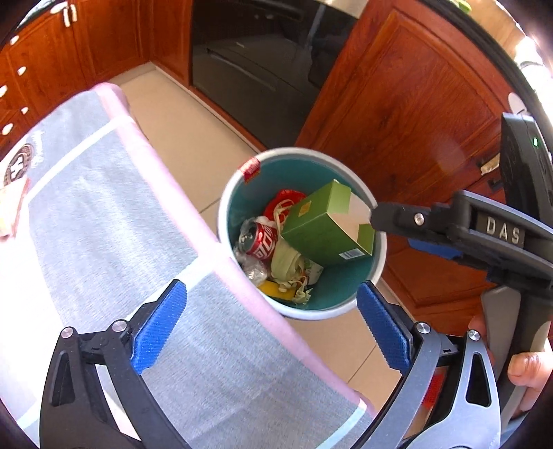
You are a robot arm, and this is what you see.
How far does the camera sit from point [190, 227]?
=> approx. 0.167 metres
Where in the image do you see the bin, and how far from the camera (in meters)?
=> [380, 255], 0.261 metres
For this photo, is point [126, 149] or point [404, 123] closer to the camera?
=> point [126, 149]
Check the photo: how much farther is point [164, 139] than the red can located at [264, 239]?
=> approx. 0.408 metres
